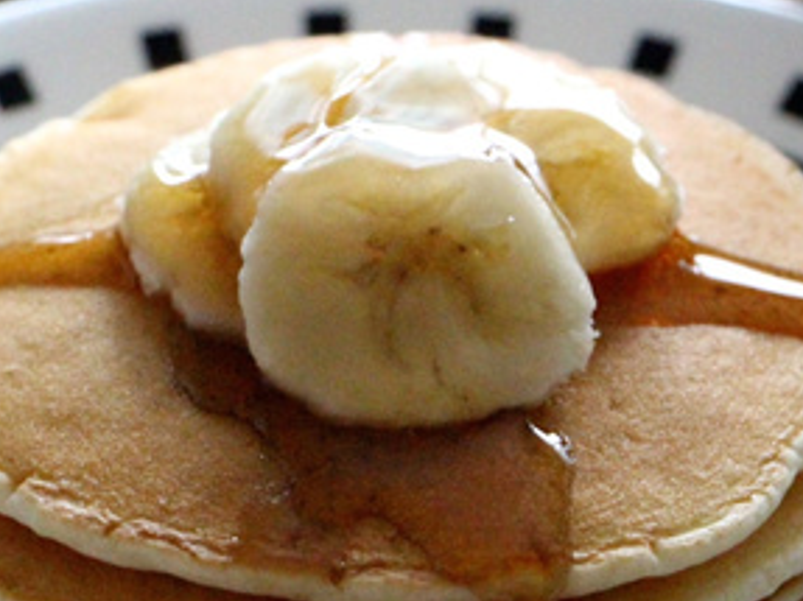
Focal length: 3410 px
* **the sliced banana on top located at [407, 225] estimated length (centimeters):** 5.8
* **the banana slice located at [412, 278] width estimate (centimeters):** 3.7
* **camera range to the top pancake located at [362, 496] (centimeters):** 35.6
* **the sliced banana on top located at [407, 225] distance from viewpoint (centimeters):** 35.4
